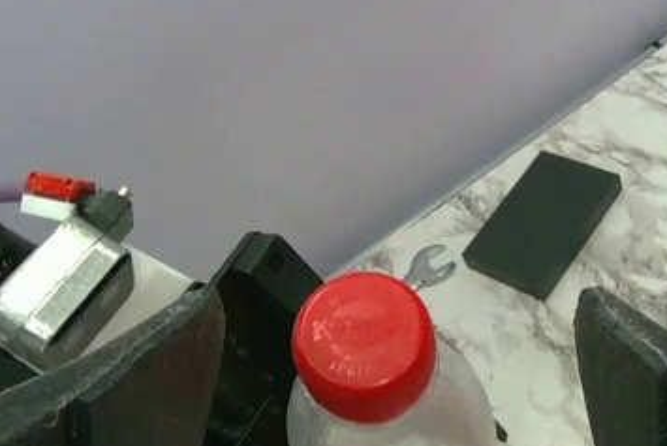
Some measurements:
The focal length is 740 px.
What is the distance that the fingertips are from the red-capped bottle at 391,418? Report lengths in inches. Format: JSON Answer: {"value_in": 1.5}
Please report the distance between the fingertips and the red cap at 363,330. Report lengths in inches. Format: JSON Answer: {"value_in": 1.0}
